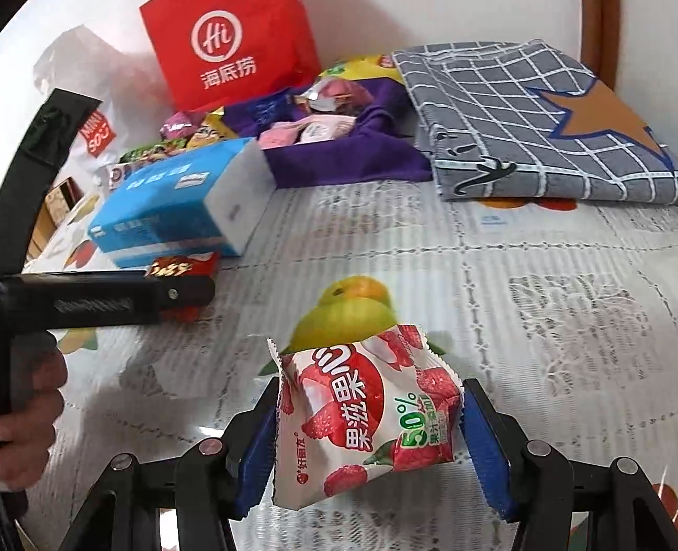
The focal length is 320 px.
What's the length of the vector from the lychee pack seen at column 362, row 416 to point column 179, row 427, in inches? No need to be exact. 4 inches
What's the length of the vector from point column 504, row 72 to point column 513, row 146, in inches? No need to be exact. 9 inches
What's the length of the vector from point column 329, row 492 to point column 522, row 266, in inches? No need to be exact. 6 inches
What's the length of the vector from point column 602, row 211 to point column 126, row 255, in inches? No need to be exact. 15 inches
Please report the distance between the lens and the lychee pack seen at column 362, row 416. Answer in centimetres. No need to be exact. 9 centimetres
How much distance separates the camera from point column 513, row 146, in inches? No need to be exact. 8 inches
